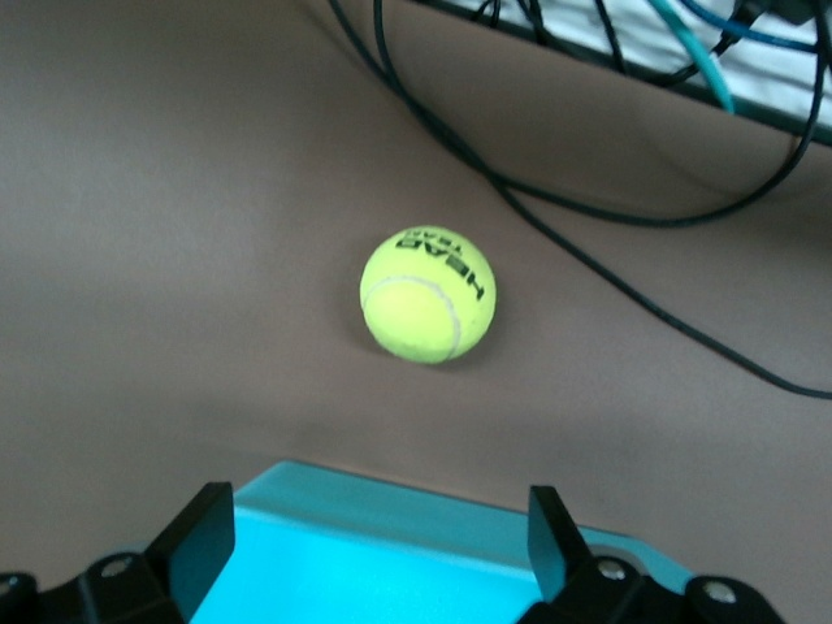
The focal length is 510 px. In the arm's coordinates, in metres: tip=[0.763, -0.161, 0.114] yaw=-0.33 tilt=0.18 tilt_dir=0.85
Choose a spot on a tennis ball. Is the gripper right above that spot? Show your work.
Tennis ball: pixel (429, 289)
Going straight down, the gripper lands at: (384, 432)
Error right in the picture ≈ 0.020 m
Error up in the picture ≈ 0.074 m
Picture right, in the arm's axes = (cos(yaw), sin(yaw)) = (cos(-0.33), sin(-0.33)) = (0.946, -0.324)
Picture up, in the arm's axes = (-sin(yaw), cos(yaw)) = (0.324, 0.946)
Move = error right × picture right + error up × picture up = 0.020 × (0.946, -0.324) + 0.074 × (0.324, 0.946) = (0.043, 0.064) m
Goal = tip + move = (0.763, -0.161) + (0.043, 0.064) = (0.806, -0.097) m
Distance to move = √(0.043² + 0.064²) = 0.077 m
Lined up (within 0.02 m)? 0.077 ≥ 0.02, so no
